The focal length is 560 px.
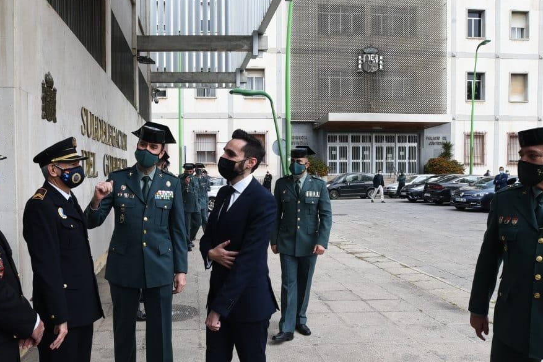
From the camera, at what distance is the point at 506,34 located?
40067 mm

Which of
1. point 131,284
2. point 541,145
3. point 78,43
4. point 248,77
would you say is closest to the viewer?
point 541,145

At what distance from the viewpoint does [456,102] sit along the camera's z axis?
40.2 metres

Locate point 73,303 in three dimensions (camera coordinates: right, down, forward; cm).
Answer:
(-123, 76, 337)

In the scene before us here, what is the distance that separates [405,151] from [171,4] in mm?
27261

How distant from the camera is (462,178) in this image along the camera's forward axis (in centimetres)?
2857

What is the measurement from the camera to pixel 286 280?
615cm

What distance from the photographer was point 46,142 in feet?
18.9

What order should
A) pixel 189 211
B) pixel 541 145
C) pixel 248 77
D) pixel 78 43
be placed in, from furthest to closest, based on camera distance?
pixel 248 77 → pixel 189 211 → pixel 78 43 → pixel 541 145

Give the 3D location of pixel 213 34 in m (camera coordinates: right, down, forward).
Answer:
(-1.75, -4.31, 16.72)

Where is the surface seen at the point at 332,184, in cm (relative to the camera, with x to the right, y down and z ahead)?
(344, 24, 3322)

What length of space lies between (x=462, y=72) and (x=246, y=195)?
39.6m

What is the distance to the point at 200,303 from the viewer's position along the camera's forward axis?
758cm

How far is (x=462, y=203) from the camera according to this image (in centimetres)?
2430

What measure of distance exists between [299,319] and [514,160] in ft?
118

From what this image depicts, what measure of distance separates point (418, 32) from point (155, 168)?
125 ft

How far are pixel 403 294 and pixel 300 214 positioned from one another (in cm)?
287

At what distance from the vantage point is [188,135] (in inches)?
1441

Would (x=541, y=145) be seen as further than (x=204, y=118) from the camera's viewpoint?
No

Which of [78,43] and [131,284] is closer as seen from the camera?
[131,284]

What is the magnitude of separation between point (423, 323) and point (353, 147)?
1348 inches

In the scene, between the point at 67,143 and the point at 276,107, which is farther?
the point at 276,107

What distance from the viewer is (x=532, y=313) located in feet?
9.76
